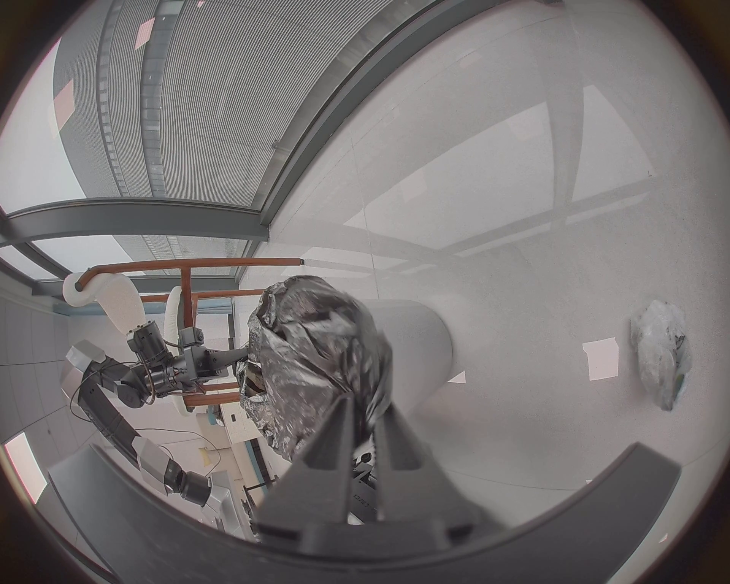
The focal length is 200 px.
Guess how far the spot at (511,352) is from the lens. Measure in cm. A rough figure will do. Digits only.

22

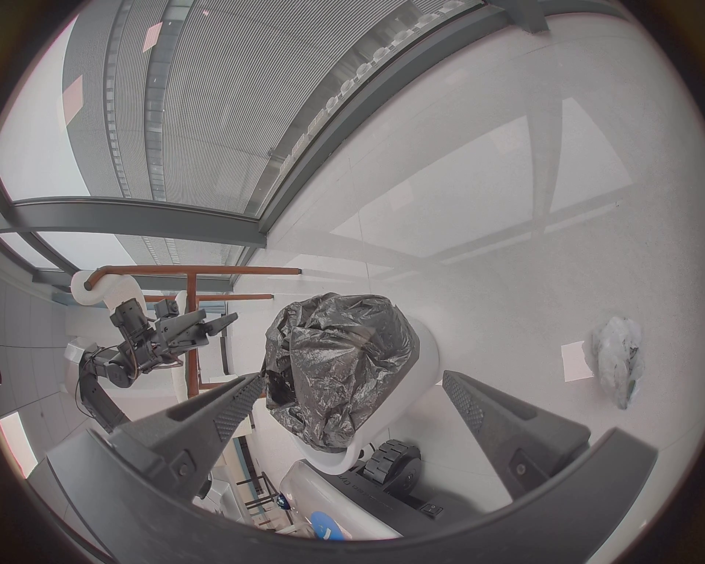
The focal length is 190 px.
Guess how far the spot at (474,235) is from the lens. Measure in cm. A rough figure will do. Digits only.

27

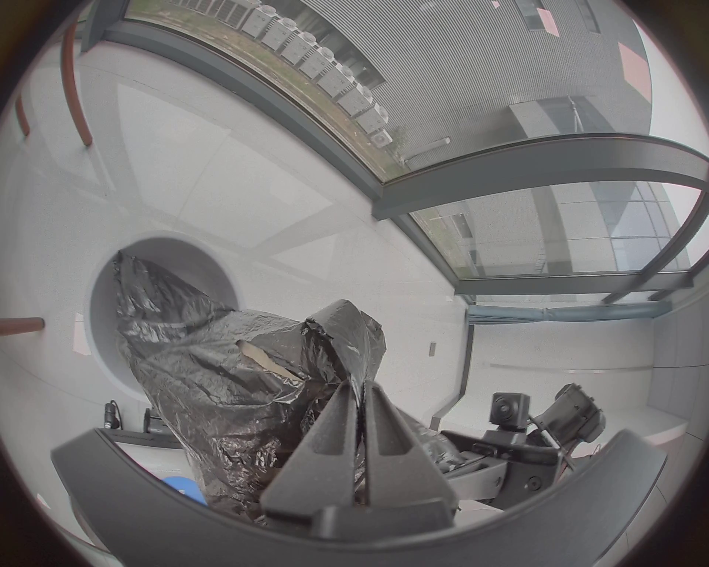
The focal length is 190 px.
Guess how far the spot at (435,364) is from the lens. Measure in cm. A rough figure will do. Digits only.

149

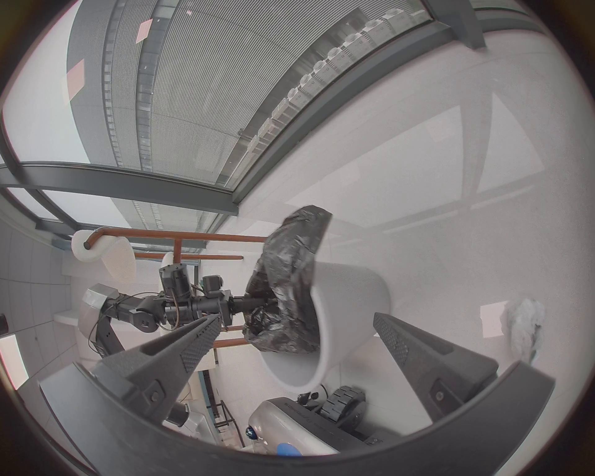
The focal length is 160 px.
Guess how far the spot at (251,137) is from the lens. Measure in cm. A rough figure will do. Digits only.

69

